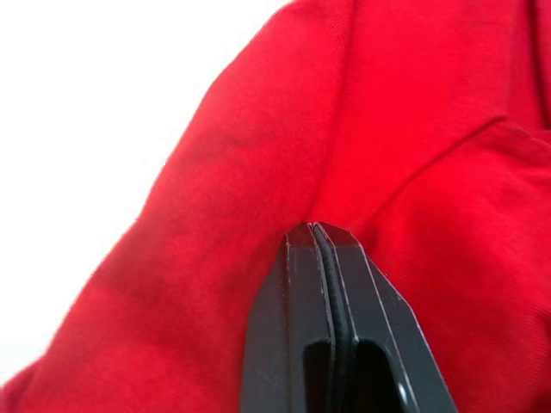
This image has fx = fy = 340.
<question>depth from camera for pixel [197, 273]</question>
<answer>7.3 centimeters</answer>
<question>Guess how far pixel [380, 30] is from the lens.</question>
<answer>10.8 centimeters</answer>
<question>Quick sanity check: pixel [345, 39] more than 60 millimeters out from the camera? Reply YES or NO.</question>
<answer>YES</answer>
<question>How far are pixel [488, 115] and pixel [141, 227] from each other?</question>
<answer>10.2 centimeters</answer>
